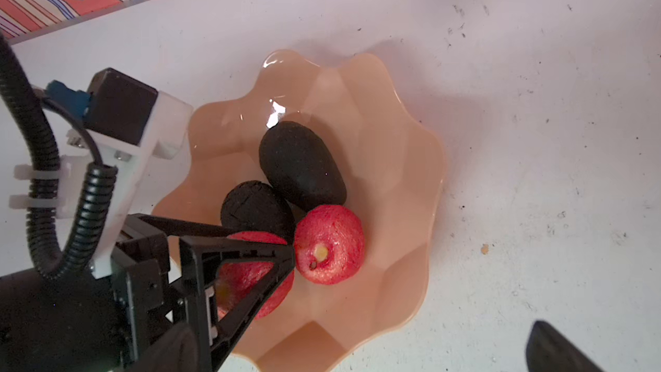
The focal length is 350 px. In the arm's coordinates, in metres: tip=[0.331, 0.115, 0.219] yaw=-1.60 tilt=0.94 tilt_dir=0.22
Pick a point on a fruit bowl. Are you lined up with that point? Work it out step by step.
Fruit bowl: pixel (345, 102)
Going straight down, the gripper lands at: (435, 321)
Gap right in the image ≈ -0.062 m
Gap up in the image ≈ 0.173 m
Image right, in the arm's axes = (cos(yaw), sin(yaw)) = (cos(-1.60), sin(-1.60)) = (-0.029, -1.000)
Image up, in the arm's axes = (-sin(yaw), cos(yaw)) = (1.000, -0.029)
Move = gap right × image right + gap up × image up = -0.062 × (-0.029, -1.000) + 0.173 × (1.000, -0.029) = (0.175, 0.057) m
Goal = tip + move = (0.331, 0.115) + (0.175, 0.057) = (0.506, 0.172) m
Distance to move = √(0.175² + 0.057²) = 0.184 m
Lined up (within 0.02 m)? 0.184 ≥ 0.02, so no
